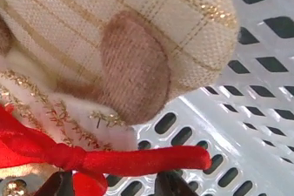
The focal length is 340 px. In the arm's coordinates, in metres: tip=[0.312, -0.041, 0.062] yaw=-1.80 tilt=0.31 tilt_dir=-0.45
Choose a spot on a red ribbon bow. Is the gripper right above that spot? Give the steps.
Red ribbon bow: pixel (48, 144)
Going straight down, the gripper lands at: (114, 180)
Offset right in the image ≈ -0.018 m
Offset up in the image ≈ 0.014 m
Image right, in the arm's axes = (cos(yaw), sin(yaw)) = (cos(-1.80), sin(-1.80)) = (-0.227, -0.974)
Image up, in the arm's axes = (-sin(yaw), cos(yaw)) = (0.974, -0.227)
Move = offset right × image right + offset up × image up = -0.018 × (-0.227, -0.974) + 0.014 × (0.974, -0.227) = (0.018, 0.014) m
Target = tip + move = (0.312, -0.041) + (0.018, 0.014) = (0.330, -0.027) m
Length of the move = √(0.018² + 0.014²) = 0.023 m
Lined up (within 0.02 m)? 0.023 ≥ 0.02, so no
